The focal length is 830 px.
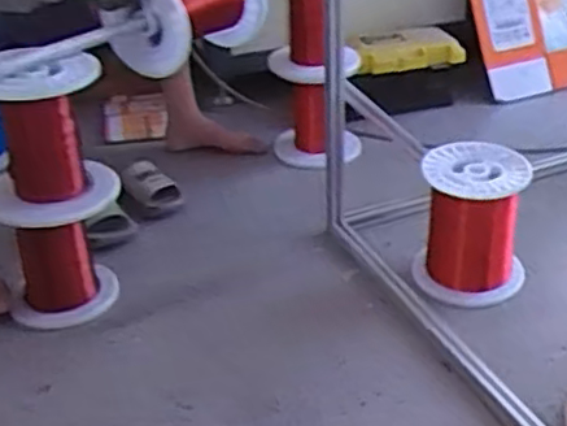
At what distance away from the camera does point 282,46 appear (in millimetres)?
2036

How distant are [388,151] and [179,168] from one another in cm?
49.3

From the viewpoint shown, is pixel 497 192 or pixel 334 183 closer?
pixel 497 192

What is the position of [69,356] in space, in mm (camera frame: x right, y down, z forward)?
(-353, 238, 1442)

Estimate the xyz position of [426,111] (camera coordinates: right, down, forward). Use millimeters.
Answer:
(386, -276, 2219)

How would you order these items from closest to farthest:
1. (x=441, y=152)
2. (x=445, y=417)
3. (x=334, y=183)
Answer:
(x=445, y=417)
(x=441, y=152)
(x=334, y=183)

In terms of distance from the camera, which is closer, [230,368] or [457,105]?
[230,368]

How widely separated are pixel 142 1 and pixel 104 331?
1.868 ft

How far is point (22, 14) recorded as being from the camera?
158.9cm

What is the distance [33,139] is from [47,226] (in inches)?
5.55

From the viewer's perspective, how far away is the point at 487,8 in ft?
7.315

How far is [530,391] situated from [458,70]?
1.121 metres

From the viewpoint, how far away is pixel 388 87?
2.158 m

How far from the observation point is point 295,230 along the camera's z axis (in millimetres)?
1689

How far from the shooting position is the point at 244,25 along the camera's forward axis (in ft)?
5.438

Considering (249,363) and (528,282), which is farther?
(528,282)

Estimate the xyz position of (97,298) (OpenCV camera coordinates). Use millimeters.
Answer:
(-330, 152, 1547)

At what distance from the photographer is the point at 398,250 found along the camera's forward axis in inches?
64.99

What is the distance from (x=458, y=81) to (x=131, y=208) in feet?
3.286

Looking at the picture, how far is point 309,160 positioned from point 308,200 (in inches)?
9.21

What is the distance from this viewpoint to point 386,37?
2198mm

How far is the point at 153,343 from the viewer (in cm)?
143.3

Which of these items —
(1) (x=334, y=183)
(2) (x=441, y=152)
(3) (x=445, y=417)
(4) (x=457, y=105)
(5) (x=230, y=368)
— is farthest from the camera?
(4) (x=457, y=105)
